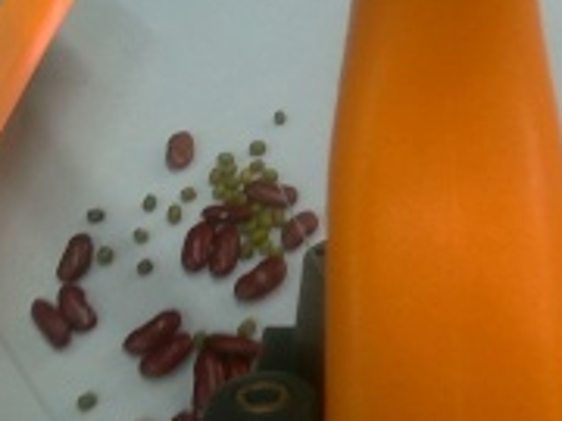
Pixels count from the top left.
**Question:** please estimate depth for point (92, 207)
**Answer:** I'd say 8.3 in.

**Question:** distance from camera to point (285, 166)?
**Answer:** Its depth is about 8.4 in.

**Question:** What's the additional depth of point (29, 160) compared with point (519, 238)?
**Answer:** by 6.0 in

**Question:** How far off is point (310, 378) from whoever took this picture?
**Answer:** Estimated at 3.4 in.

**Question:** Compare point (473, 388) with point (35, 26): which one is closer to the camera?
**Answer:** Looks like point (473, 388).

